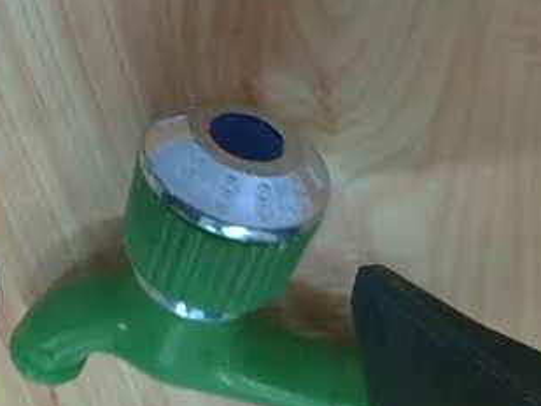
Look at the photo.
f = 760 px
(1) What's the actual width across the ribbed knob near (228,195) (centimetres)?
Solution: 3.5 centimetres.
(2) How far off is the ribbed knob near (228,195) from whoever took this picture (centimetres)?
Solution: 13.7 centimetres.
